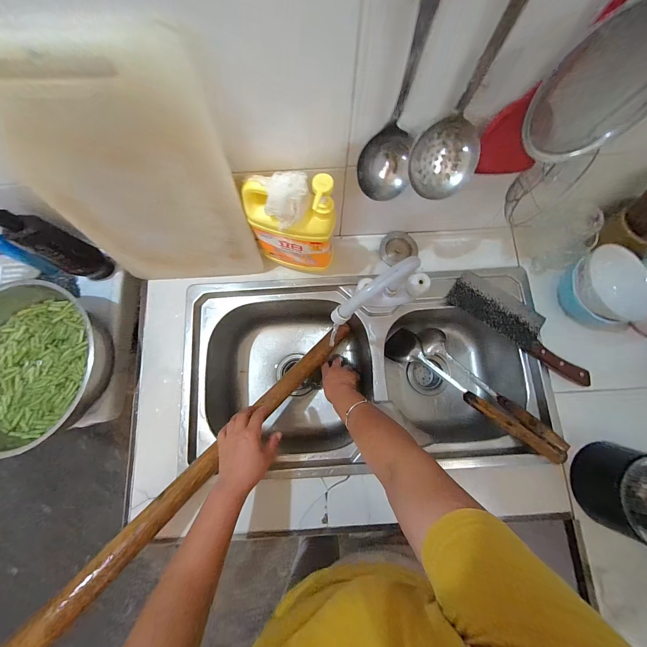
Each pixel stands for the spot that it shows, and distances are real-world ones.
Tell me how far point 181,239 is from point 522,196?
628 mm

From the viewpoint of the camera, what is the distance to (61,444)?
4.223 ft

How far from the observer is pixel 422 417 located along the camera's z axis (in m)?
0.684

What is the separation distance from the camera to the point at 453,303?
0.589 meters

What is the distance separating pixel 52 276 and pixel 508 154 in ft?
2.916

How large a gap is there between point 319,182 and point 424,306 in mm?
367

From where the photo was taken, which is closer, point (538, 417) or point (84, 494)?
point (538, 417)

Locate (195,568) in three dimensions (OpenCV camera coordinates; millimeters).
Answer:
(-153, 293, 325)

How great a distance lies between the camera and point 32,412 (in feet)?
1.725

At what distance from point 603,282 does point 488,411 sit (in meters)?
0.321

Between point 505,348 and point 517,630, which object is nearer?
point 517,630

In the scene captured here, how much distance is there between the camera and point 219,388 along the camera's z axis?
678 millimetres

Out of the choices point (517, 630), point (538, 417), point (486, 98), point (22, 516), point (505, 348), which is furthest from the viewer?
point (22, 516)

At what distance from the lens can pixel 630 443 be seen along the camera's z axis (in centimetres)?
65.1

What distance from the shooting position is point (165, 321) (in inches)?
22.99

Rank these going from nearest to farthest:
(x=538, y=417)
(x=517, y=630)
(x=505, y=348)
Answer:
(x=517, y=630) < (x=538, y=417) < (x=505, y=348)

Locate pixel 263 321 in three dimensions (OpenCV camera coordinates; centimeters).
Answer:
(-16.3, -0.5, 73.9)

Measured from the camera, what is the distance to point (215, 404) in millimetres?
667

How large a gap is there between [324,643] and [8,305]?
0.803 m

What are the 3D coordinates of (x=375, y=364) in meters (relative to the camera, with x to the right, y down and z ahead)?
(0.111, 0.086, 0.573)

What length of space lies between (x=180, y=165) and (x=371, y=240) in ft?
1.277

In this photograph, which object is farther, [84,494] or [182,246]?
[84,494]

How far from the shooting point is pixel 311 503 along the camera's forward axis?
0.506 meters
